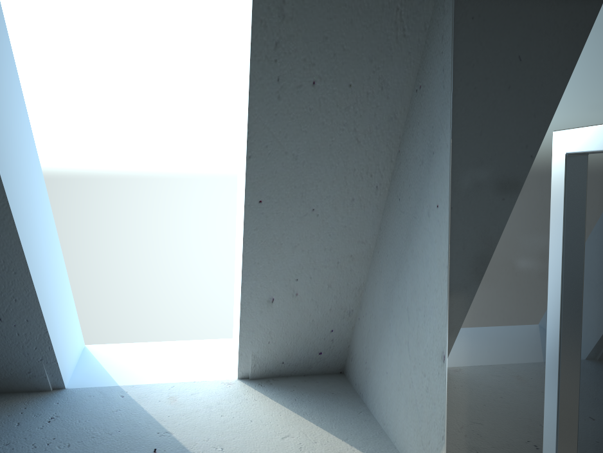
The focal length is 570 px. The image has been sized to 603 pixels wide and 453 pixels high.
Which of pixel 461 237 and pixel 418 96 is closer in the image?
pixel 461 237

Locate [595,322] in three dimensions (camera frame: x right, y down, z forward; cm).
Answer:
(42, 14, 83)

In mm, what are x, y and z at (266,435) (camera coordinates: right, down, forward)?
(-110, 658, 1794)

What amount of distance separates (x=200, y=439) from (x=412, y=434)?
65 cm

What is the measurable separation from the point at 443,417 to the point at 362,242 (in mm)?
671

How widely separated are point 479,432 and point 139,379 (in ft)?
4.94

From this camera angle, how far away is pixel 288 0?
1.33m

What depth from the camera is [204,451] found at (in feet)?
5.55

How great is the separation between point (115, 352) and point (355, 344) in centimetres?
108

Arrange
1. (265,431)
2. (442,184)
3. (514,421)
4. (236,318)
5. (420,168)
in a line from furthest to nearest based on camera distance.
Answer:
(236,318)
(265,431)
(420,168)
(442,184)
(514,421)

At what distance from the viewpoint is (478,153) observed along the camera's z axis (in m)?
1.17

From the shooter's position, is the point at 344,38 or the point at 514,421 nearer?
the point at 514,421

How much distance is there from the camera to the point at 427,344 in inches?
57.6

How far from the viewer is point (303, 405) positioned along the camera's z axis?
6.68ft

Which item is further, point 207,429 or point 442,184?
point 207,429

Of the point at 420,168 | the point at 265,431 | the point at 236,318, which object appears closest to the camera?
the point at 420,168

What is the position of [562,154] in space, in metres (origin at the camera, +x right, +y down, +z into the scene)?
(0.31, -0.09, 0.69)

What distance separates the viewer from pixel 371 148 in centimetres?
164

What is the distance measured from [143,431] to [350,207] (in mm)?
975

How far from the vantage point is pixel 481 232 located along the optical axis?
3.82 ft

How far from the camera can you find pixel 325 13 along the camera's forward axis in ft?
4.46

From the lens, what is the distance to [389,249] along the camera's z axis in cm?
175

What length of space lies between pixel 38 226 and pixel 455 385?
1392mm
